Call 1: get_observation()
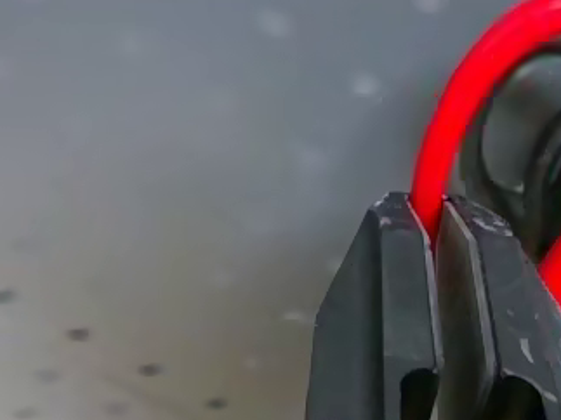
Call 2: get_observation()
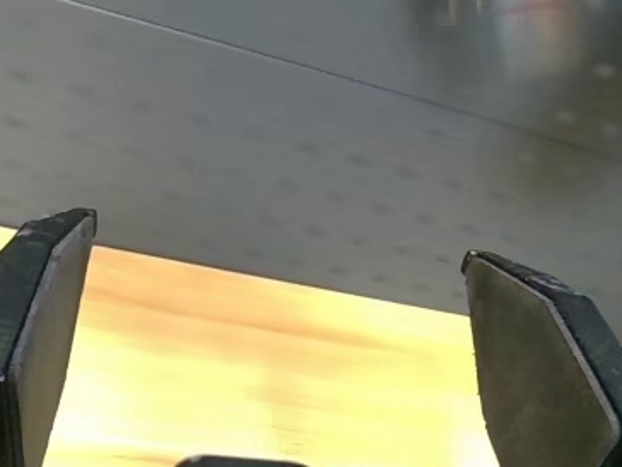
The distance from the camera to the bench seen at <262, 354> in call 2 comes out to 313 millimeters.
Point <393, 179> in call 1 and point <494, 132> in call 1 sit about 34 millimeters from each other.
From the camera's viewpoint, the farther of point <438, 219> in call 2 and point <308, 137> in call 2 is point <438, 219> in call 2.
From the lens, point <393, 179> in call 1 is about 157 millimeters away.
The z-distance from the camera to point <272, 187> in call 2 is 296 millimeters.
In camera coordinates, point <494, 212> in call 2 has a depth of 328 millimeters.
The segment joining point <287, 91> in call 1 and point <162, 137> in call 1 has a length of 32 millimeters.
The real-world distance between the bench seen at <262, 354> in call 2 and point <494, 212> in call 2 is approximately 128 millimeters.
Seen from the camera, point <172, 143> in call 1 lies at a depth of 162 millimeters.
